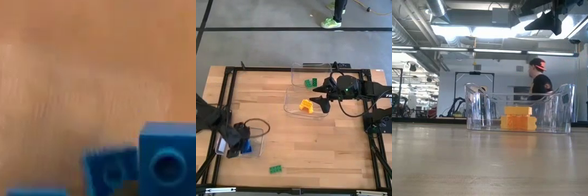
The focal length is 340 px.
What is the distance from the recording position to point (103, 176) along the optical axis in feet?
0.692

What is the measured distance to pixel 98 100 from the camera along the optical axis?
238 millimetres

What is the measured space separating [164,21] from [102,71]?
0.065 meters

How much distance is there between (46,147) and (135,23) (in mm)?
109

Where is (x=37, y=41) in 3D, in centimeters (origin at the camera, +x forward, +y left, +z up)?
(23.4, 3.7, 3.5)

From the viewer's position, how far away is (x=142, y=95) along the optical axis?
24.9cm

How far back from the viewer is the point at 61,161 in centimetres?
22.5

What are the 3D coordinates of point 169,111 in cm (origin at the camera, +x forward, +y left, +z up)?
(25.4, -5.4, -1.0)

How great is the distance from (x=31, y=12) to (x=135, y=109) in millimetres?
92

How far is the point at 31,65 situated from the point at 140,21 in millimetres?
85

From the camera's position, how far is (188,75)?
263 millimetres

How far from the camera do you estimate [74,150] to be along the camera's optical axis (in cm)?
22.8

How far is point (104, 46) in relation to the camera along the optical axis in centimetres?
24.7

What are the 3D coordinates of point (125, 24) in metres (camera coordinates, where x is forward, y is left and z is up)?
(0.253, -0.021, 0.052)

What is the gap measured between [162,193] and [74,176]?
5.83 inches

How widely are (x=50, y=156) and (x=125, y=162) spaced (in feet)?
0.158

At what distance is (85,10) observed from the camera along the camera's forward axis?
9.70 inches

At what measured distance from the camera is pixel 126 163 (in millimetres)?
212
